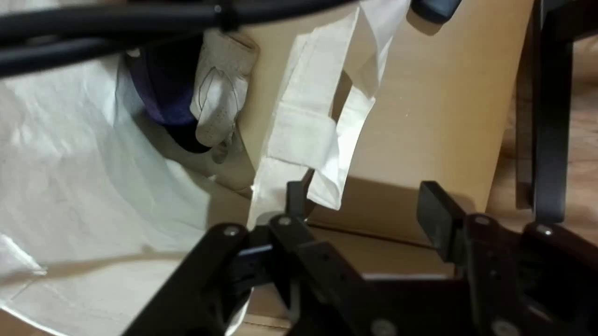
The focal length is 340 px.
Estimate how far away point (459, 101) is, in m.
0.45
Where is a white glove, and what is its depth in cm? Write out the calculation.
Pixel: (222, 88)
Opposite edges: (194, 83), (246, 95)
Span in the image = √((246 - 194)² + (95 - 83)²) = 53 px
Physical span ≈ 5.6 cm
Distance = focal length · physical span / span in the image = 340 · 5.6 / 53 = 35.9 cm
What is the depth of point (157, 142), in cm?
42.0
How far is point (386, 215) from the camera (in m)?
0.48
